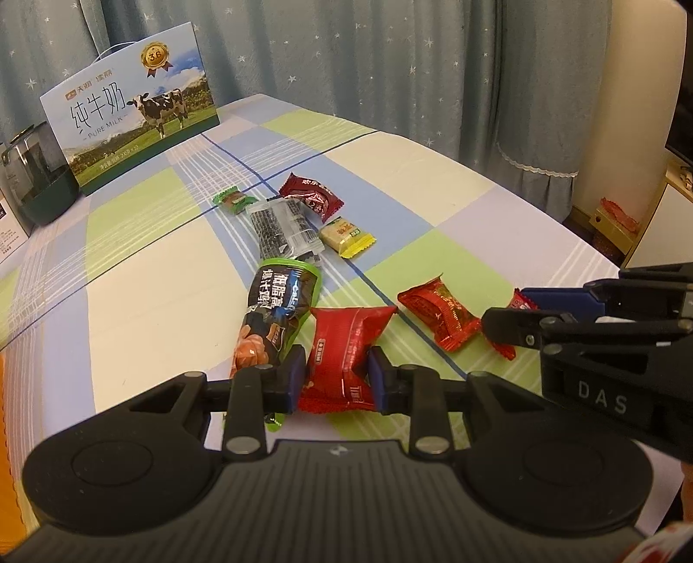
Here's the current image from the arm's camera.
Q1. distance from the red snack packet at (x=342, y=351) to the point at (x=135, y=380)?
A) 49.1 centimeters
B) 27.1 centimeters
C) 15.0 centimeters
A1. C)

Q2. Please identify which of the red snack packet at (x=342, y=351) and the checked tablecloth at (x=143, y=269) is nearest the camera.
A) the checked tablecloth
B) the red snack packet
A2. B)

Q3. depth from camera for the point at (x=101, y=222)
A) 22.1 centimeters
B) 33.2 centimeters
A3. B)

